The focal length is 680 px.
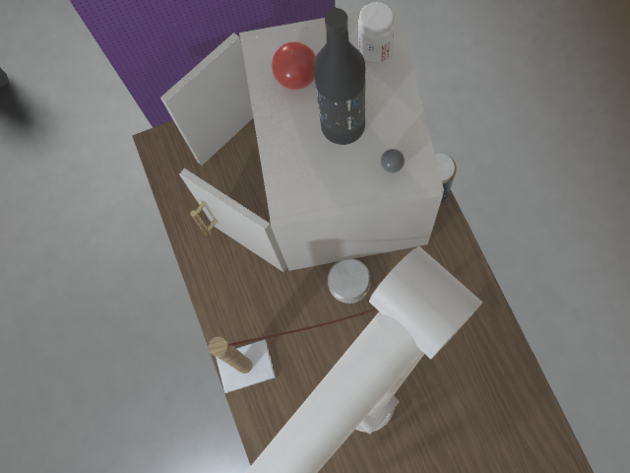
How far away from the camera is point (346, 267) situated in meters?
1.343

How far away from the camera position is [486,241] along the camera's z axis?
7.297 feet

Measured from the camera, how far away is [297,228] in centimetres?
114.5

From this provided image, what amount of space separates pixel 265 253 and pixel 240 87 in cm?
33.5

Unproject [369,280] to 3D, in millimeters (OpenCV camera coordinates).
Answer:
(107, 86, 1334)

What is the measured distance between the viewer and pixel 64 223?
2346 millimetres

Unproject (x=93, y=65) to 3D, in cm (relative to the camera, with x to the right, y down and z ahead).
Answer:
(-80.8, -62.2, 252.6)

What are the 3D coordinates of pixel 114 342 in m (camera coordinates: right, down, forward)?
(-0.639, 0.338, 2.210)

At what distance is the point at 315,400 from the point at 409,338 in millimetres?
124

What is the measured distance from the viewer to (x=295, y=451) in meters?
0.712

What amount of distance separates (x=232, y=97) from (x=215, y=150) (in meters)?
0.145

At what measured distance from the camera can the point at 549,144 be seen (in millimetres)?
2312

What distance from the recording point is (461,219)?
139.3 centimetres

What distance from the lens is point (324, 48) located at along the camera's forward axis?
0.949 m

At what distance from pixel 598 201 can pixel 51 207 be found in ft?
6.061

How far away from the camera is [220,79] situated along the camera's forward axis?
128.5 centimetres

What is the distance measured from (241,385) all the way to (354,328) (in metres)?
0.244

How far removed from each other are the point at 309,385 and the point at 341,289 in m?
0.195
